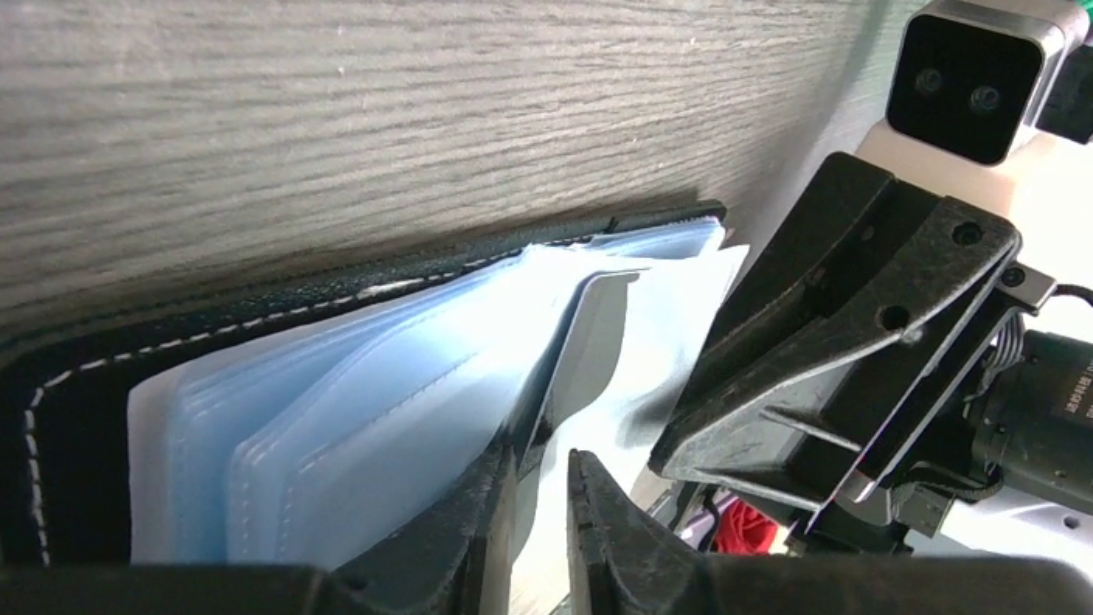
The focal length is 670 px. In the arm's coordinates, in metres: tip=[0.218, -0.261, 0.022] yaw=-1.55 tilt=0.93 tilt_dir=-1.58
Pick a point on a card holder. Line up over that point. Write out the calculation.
Card holder: at (52, 381)
Going straight down, the gripper lands at: (531, 454)
Offset right in the picture ≈ -0.059 m
Offset up in the picture ≈ 0.081 m
Picture right, in the arm's axes = (cos(yaw), sin(yaw)) = (cos(-1.55), sin(-1.55)) = (0.021, -1.000)
Picture up, in the arm's axes = (-sin(yaw), cos(yaw)) = (1.000, 0.021)
Move = offset right × picture right + offset up × picture up = -0.059 × (0.021, -1.000) + 0.081 × (1.000, 0.021) = (0.080, 0.061) m
New position = tip + move = (0.218, -0.261) + (0.080, 0.061) = (0.298, -0.200) m
Distance to move = √(0.080² + 0.061²) = 0.101 m
Lined up before the move (within 0.02 m)? 0.101 ≥ 0.02, so no
